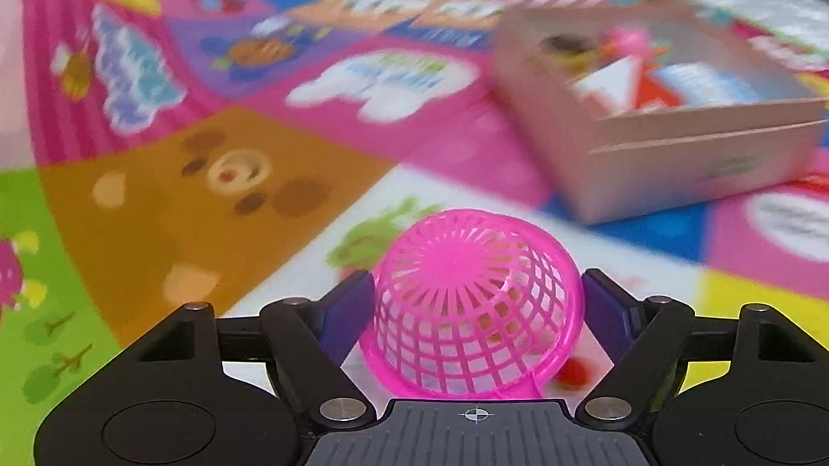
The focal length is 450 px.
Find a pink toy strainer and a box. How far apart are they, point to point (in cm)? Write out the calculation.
Pink toy strainer: pixel (478, 314), depth ≈ 12.8 cm
Box: pixel (639, 162), depth ≈ 22.1 cm
Gap in the image plane ≈ 9.5 cm
Depth gap = 22.1 − 12.8 = 9.3 cm
Straight-line distance = √(gap in the image plane² + depth gap²) = √(9.5² + 9.3²) = 13.3 cm
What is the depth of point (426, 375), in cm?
12.1
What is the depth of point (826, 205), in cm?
24.2
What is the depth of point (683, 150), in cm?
22.4
